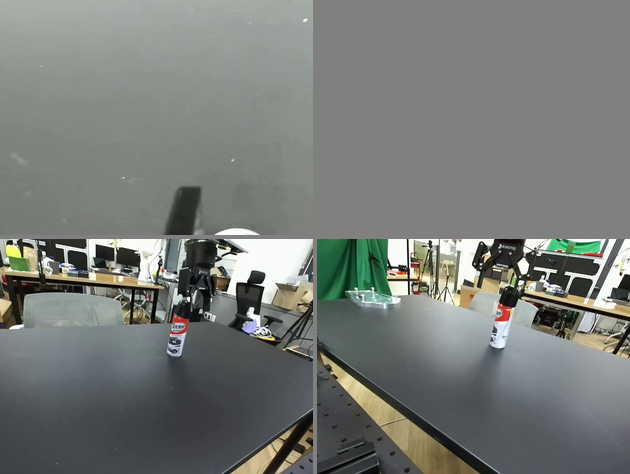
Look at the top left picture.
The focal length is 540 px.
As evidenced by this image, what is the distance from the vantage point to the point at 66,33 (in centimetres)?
33.7

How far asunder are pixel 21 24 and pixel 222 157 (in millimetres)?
143

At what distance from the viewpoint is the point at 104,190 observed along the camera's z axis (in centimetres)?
34.1

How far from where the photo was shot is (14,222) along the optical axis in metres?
0.350

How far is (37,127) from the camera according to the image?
0.343 meters

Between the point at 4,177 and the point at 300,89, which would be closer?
the point at 300,89

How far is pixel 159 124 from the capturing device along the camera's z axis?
33.3 centimetres

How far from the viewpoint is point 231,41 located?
0.324 meters

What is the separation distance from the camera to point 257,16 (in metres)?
0.321

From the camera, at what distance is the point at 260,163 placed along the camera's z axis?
1.071ft

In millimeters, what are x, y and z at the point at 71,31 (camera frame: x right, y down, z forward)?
(-49, -51, 337)

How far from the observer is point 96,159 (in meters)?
0.340

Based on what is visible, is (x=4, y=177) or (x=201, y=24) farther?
(x=4, y=177)

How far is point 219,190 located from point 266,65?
82mm

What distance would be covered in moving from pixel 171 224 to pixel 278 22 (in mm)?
218

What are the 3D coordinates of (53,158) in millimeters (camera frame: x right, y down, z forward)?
(-61, 26, 344)

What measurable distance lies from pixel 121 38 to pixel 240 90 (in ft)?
0.254

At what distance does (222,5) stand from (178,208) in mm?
209

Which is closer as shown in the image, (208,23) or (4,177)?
(208,23)

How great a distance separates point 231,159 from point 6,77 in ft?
0.470

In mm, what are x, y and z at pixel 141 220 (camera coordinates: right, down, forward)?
(-9, 65, 339)
